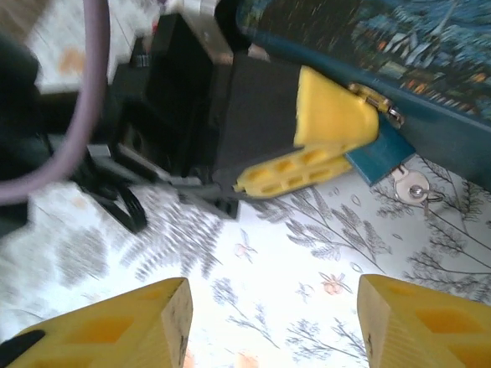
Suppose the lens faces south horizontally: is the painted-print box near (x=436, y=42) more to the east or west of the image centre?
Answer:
west
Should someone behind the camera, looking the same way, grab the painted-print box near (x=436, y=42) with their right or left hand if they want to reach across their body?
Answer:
left
